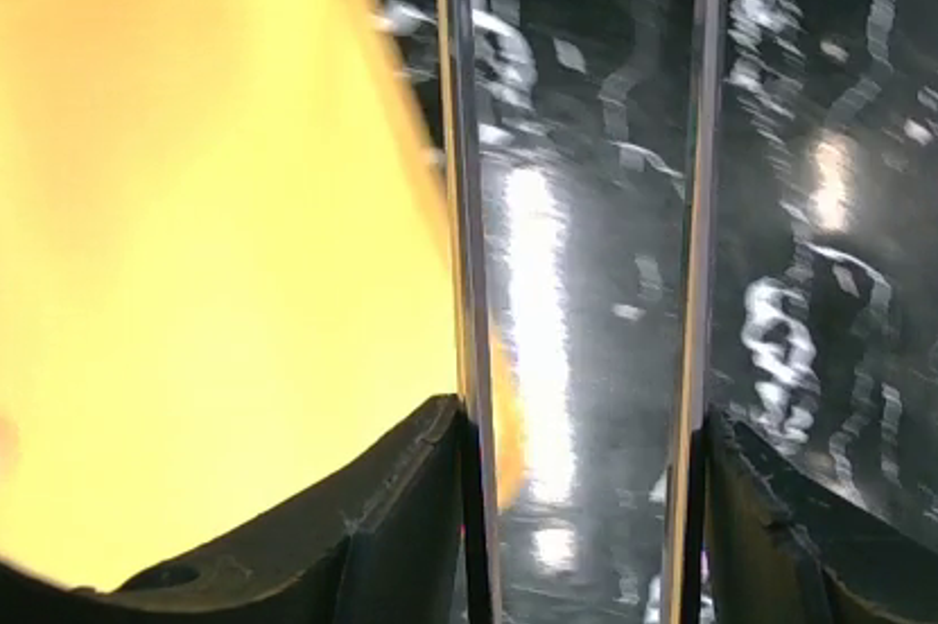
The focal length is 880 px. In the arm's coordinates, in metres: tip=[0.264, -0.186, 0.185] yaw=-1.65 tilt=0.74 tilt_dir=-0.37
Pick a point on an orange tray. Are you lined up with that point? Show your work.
Orange tray: pixel (118, 218)
Spot straight below the gripper: (465, 290)
Gap right in the picture ≈ -0.111 m
Gap up in the picture ≈ 0.026 m
Picture right, in the arm's axes = (cos(yaw), sin(yaw)) = (cos(-1.65), sin(-1.65)) = (-0.079, -0.997)
Picture up, in the arm's axes = (-sin(yaw), cos(yaw)) = (0.997, -0.079)
Move = gap right × picture right + gap up × picture up = -0.111 × (-0.079, -0.997) + 0.026 × (0.997, -0.079) = (0.035, 0.109) m
Target = tip + move = (0.264, -0.186) + (0.035, 0.109) = (0.299, -0.077) m
Length of the move = √(0.035² + 0.109²) = 0.114 m
Lined up (within 0.02 m)? 0.114 ≥ 0.02, so no
